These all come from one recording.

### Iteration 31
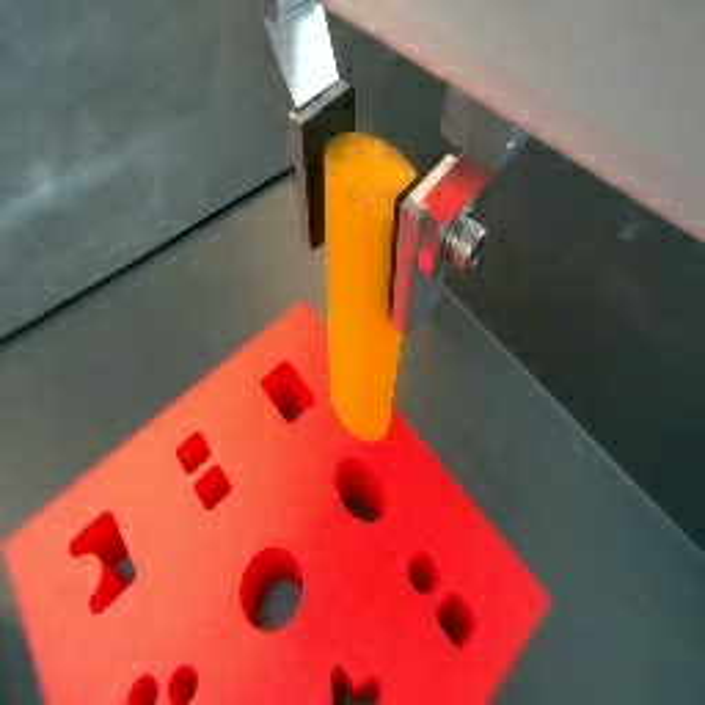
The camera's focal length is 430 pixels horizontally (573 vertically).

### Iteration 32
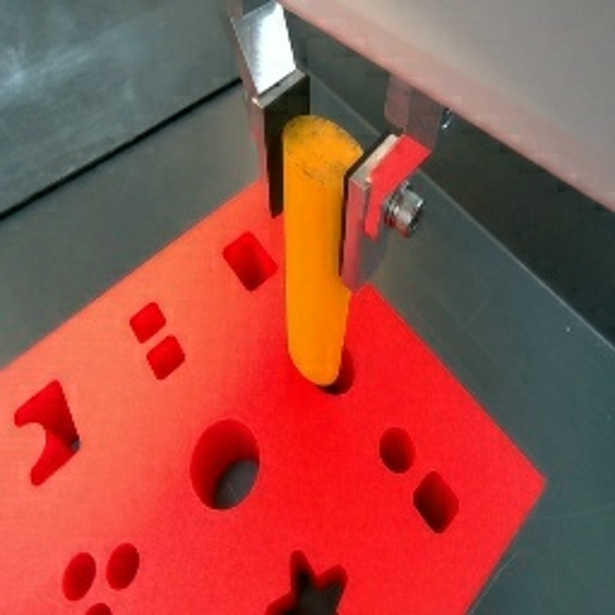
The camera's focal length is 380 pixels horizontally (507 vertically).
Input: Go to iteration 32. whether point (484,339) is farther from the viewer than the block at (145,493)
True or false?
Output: true
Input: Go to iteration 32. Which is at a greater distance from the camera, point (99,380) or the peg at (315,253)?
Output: point (99,380)
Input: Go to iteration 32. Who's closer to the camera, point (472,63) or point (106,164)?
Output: point (472,63)
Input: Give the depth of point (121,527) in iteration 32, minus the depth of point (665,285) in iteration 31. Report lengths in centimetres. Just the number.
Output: -9.4
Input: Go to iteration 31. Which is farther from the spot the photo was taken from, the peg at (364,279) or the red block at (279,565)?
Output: red block
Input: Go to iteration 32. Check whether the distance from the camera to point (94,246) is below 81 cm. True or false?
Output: true
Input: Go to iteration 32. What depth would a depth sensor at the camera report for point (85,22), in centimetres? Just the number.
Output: 36.3
